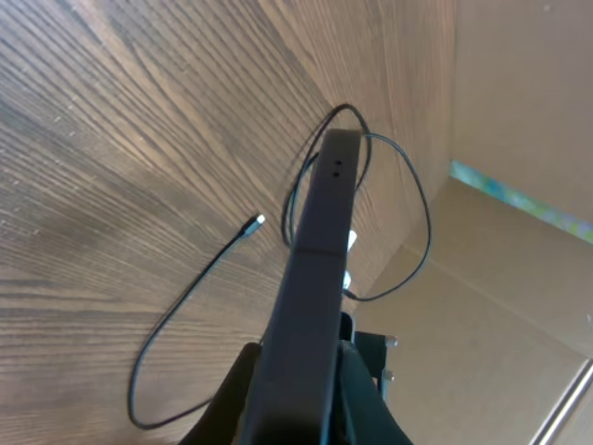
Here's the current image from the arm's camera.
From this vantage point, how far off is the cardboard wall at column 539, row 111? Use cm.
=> roughly 66.0 cm
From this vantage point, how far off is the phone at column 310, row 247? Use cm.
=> roughly 8.6 cm
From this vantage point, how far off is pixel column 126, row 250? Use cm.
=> roughly 32.2 cm
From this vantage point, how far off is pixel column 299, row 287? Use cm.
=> roughly 7.9 cm
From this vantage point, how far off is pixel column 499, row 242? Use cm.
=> roughly 94.2 cm
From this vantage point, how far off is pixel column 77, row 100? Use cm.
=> roughly 23.3 cm
